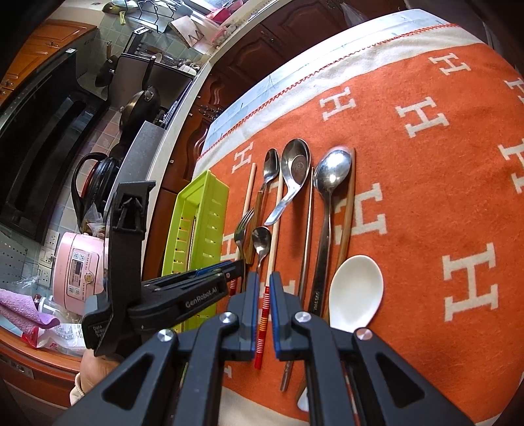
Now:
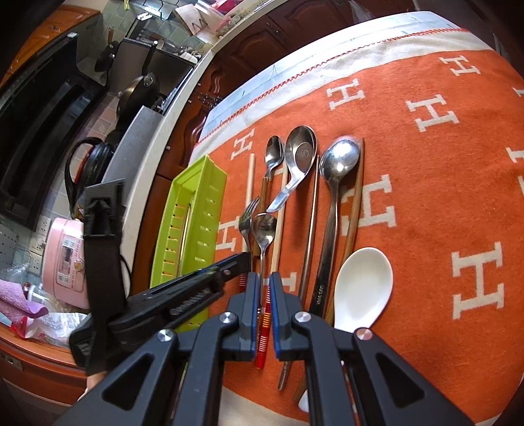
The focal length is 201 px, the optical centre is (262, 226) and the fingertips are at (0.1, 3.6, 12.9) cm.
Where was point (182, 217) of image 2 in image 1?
[187, 230]
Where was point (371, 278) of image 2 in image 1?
[363, 285]
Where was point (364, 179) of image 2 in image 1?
[356, 189]
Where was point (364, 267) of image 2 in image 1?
[356, 274]
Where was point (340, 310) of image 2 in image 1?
[334, 316]
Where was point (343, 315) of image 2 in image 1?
[337, 320]
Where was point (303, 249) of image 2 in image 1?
[300, 258]
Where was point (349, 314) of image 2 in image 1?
[344, 319]
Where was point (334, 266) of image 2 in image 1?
[329, 273]
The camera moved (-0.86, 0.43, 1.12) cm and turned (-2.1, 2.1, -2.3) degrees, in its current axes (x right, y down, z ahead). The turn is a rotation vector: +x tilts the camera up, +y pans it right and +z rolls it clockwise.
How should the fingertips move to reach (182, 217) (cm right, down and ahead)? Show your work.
Same point in image 1: (187, 230)
Lens distortion: small
Without the rotation = (187, 230) rotated by (2.1, -2.1, 2.3) degrees = (179, 219)
Disparity in x = 179 - 182 = -3 px, too small to triangulate
Depth by eye: about 34.2 cm
Right of the camera: about -14.6 cm
Down from the camera: about -1.6 cm
Offset = (right, down, depth) - fingertips = (-14.6, -1.6, 34.2) - (0.1, 3.6, 12.9) = (-14.7, -5.2, 21.3) cm
Would the fingertips close on that exact spot? no
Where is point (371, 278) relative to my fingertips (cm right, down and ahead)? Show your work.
Same point in image 1: (363, 285)
Lens distortion: too large to triangulate
Depth by eye: about 11.8 cm
Right of the camera: about 7.4 cm
Down from the camera: about 3.6 cm
Offset = (right, down, depth) - fingertips = (7.4, 3.6, 11.8) - (0.1, 3.6, 12.9) = (7.3, 0.0, -1.1) cm
Would the fingertips close on that exact spot? no
